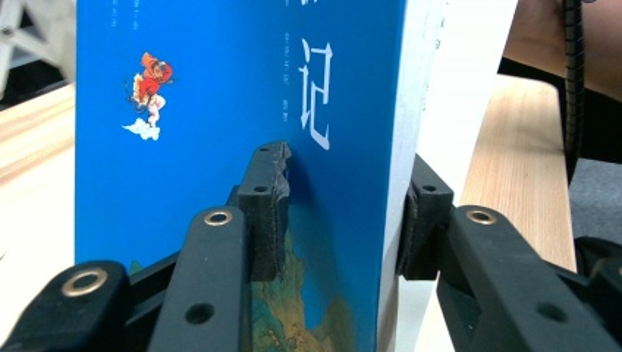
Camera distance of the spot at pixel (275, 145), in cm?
roughly 11.1cm
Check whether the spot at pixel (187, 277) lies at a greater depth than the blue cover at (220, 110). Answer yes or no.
no
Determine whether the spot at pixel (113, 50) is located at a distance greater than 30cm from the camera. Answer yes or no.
no
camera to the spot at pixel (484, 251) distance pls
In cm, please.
roughly 6.4cm
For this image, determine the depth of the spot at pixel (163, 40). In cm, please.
roughly 14.1cm
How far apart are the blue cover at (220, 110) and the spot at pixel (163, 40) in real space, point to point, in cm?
roughly 4.4cm
